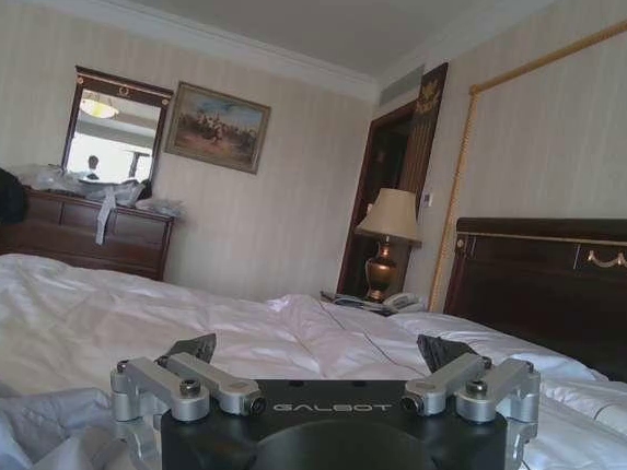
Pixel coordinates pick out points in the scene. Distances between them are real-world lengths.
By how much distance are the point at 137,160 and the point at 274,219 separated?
4.153ft

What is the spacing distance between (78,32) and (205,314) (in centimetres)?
314.9

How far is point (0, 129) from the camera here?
3248mm

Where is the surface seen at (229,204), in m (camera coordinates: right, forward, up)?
(-0.750, 3.782, 0.267)

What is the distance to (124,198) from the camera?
10.239ft

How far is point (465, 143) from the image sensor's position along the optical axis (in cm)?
258.2

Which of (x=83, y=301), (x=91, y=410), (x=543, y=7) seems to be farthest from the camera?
(x=543, y=7)

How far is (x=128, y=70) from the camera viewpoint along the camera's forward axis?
349.8 cm

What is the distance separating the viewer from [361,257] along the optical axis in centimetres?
401.2

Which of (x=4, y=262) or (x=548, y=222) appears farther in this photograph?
(x=548, y=222)

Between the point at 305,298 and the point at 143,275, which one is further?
the point at 143,275

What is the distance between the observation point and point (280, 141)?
3.884m

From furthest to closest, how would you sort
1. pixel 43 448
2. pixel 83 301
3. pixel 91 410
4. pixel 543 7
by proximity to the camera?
pixel 543 7 → pixel 83 301 → pixel 91 410 → pixel 43 448

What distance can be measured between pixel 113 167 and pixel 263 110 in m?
1.364

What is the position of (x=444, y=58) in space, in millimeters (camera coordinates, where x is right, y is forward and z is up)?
(908, 3021, 1228)

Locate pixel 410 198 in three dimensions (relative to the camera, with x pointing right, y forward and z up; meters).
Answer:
(0.601, 2.688, 0.227)

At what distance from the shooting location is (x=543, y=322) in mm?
1747

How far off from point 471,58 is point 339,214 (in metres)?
1.798

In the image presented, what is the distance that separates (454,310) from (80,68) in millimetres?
3269

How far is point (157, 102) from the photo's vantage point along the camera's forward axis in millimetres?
3517

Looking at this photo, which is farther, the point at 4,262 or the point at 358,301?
the point at 358,301

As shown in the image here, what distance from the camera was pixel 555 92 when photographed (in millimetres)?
1999

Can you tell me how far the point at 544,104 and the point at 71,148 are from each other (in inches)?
129.30
